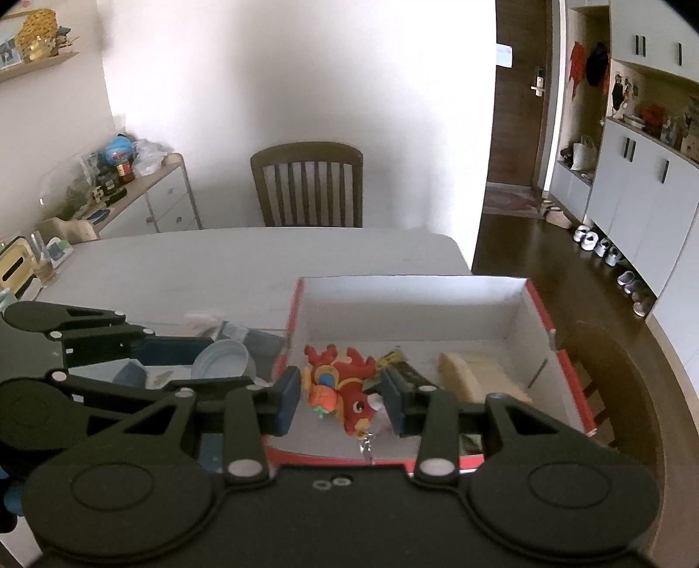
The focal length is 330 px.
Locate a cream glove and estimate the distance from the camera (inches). I can't spot any cream glove.
What's the front-to-back distance from the white table at x=245, y=258 to point x=234, y=169, relative to the camera? Use a full sentence. The additional distance from the camera to point x=234, y=169, beyond the white table at x=245, y=258, is 25.0 inches.
Where in the image can you see the red plush dragon keychain? x=345, y=391
